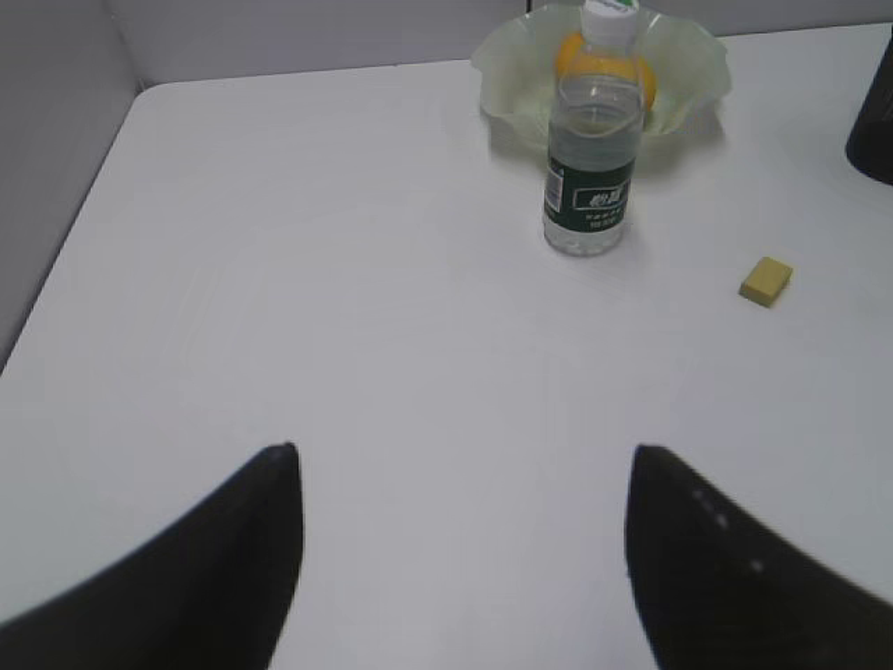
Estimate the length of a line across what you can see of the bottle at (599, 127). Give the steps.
Physical span ≈ 5.8 cm
Opposite edges: (548, 122), (641, 132)
Span in pixels = sqrt((641 - 548)^2 + (132 - 122)^2) = 94 px
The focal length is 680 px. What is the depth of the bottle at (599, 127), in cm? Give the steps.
Distance = focal length * physical span / span in pixels = 680 * 5.8 / 94 = 42.0 cm
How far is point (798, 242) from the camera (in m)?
0.492
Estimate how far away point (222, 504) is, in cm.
9.5
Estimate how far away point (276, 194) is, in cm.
56.7
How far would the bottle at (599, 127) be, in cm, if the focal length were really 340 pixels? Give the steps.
Distance = focal length * physical span / span in pixels = 340 * 5.8 / 94 = 21.0 cm
